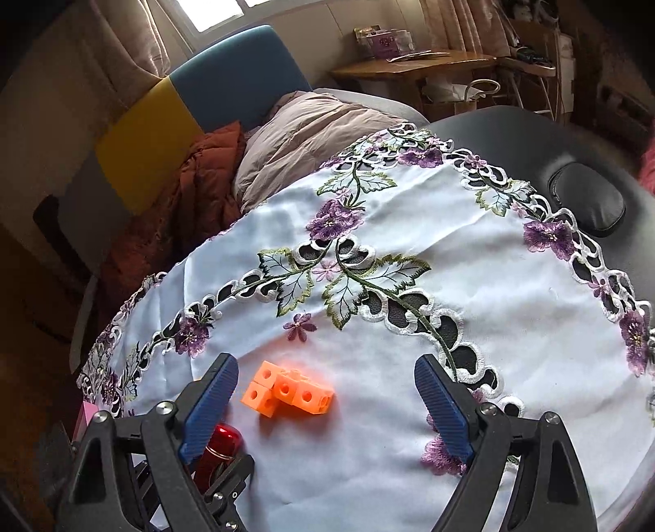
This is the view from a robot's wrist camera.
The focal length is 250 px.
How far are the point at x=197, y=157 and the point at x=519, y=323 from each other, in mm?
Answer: 660 mm
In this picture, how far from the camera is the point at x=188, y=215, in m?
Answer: 0.501 m
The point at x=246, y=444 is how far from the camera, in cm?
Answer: 17.2 cm
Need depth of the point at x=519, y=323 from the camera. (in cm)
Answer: 14.5 cm
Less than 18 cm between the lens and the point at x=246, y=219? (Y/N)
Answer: N
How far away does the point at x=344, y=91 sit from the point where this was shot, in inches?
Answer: 23.1 in
